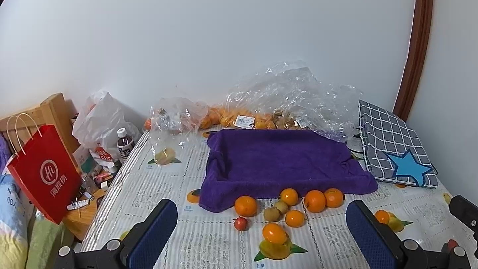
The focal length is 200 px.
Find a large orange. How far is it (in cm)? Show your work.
Location: (245, 205)
Endpoints: (234, 206), (257, 206)
Size in the image = 257 − 234 = 23 px
Physical size ≈ 4.1 cm
Distance = focal length × physical size ÷ size in the image = 200 × 4.1 ÷ 23 = 35.7 cm
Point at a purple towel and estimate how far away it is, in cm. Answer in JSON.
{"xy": [257, 163], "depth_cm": 48.3}
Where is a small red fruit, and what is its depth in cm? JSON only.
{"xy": [240, 223], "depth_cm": 32.2}
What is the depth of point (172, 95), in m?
0.656
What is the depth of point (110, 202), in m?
0.334
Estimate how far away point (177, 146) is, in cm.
51.4
